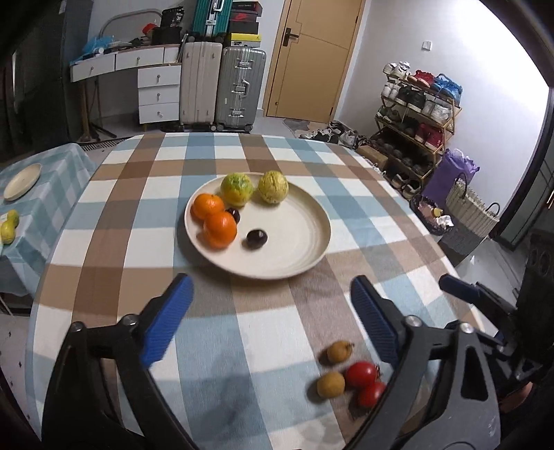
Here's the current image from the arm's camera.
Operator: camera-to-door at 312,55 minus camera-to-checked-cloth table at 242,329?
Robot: Around 1.9 metres
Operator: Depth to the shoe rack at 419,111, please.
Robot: Around 1.3 metres
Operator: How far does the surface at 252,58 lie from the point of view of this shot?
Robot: Around 1.5 metres
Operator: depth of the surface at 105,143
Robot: Around 1.4 metres
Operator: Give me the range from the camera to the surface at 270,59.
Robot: Around 2.0 metres
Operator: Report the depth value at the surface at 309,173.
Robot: Around 0.5 metres
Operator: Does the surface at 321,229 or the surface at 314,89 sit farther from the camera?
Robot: The surface at 314,89
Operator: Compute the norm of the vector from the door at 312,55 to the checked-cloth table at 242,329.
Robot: Around 2.9 metres
